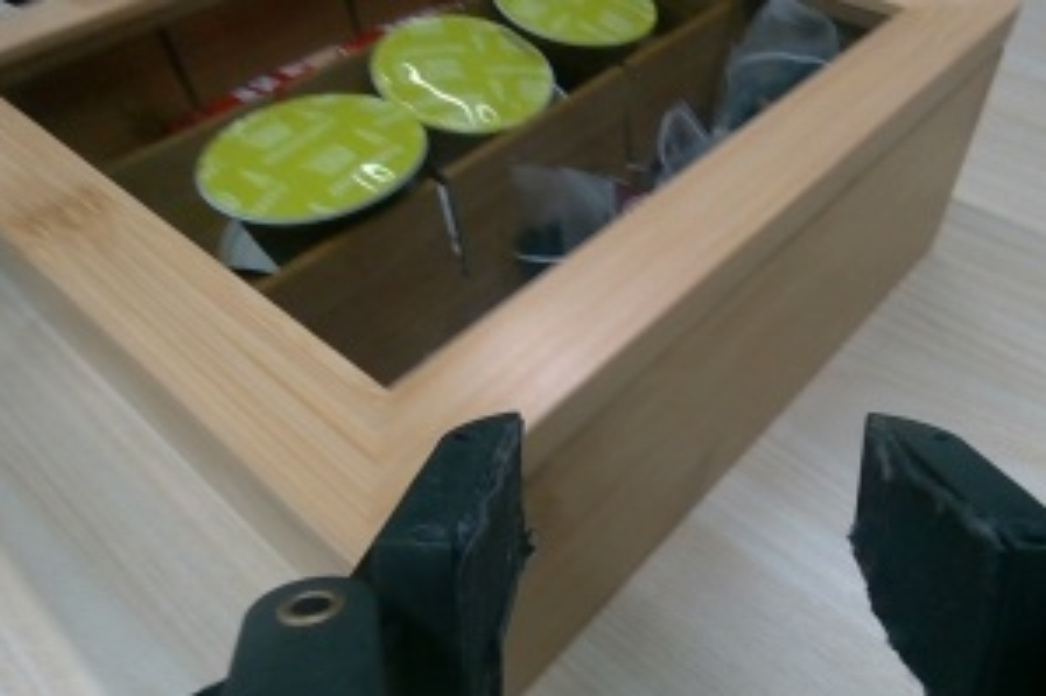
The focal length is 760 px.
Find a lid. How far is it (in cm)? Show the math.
Location: (313, 155)
Edges: (196, 178), (424, 140)
Apparent span = √((424 - 196)² + (178 - 140)²) = 231 px
True span ≈ 5.3 cm
Depth = focal length × true span / apparent span = 760 × 5.3 / 231 = 17.4 cm
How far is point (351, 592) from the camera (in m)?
0.069
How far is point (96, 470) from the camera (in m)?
0.225
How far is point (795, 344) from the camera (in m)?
0.208
